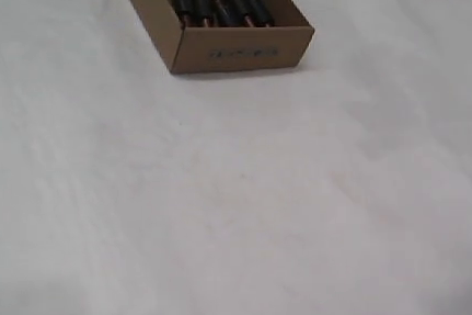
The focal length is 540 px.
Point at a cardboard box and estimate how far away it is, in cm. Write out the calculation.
Location: (231, 52)
Edge pixels: (149, 35), (312, 35)
Apparent span = 312 - 149 = 163 px
Actual span ≈ 15.4 cm
Distance = focal length · actual span / apparent span = 540 · 15.4 / 163 = 51.0 cm
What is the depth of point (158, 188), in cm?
43.5
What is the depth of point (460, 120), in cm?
66.7
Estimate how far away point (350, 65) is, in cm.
63.5
